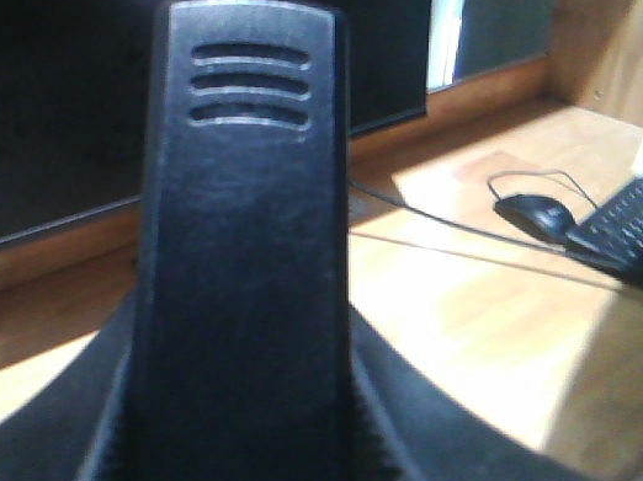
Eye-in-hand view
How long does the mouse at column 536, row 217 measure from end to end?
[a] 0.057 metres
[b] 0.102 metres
[b]

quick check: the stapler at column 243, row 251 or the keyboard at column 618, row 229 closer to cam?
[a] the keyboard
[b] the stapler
[b]

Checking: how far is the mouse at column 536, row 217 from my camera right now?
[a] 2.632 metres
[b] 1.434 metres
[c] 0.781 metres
[c]

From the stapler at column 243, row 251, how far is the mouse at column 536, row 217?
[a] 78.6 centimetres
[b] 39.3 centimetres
[a]

